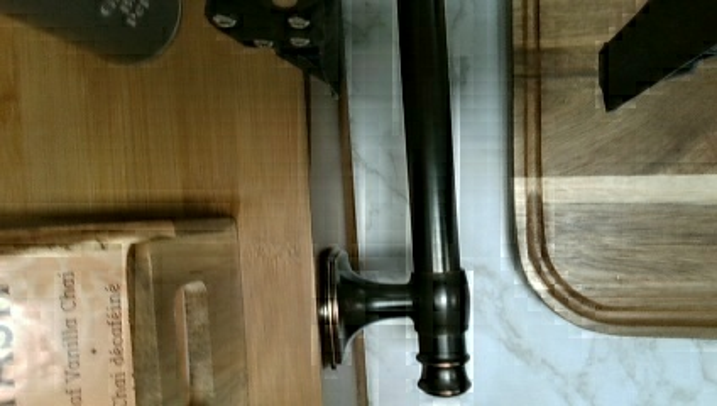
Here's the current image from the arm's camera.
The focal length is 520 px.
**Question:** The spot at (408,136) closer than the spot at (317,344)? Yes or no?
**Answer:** no

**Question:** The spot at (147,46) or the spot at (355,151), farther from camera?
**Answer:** I'd go with the spot at (355,151).

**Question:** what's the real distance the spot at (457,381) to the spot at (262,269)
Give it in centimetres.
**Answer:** Straight line: 10 cm.

